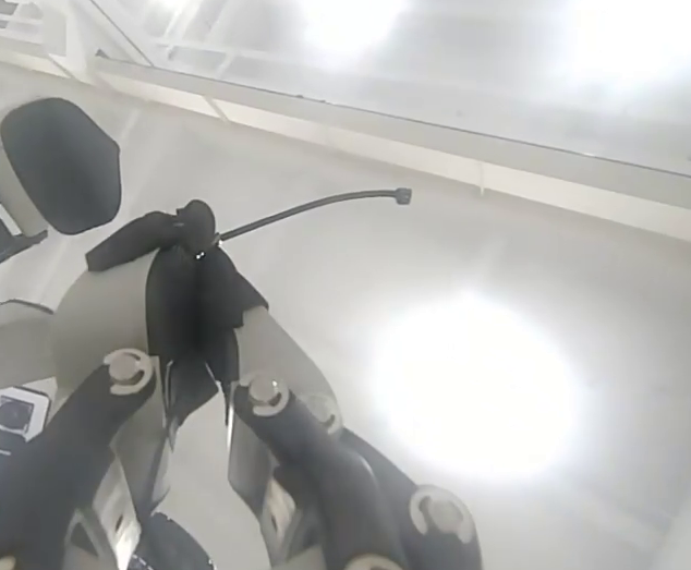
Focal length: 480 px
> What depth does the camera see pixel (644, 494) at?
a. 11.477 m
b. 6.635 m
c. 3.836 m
c
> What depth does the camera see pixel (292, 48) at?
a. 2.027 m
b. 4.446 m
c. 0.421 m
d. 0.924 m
b
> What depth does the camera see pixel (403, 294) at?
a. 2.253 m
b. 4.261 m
b
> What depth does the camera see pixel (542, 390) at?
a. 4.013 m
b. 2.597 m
a
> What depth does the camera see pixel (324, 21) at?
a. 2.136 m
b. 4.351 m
b
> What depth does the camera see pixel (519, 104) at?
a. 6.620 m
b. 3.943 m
b
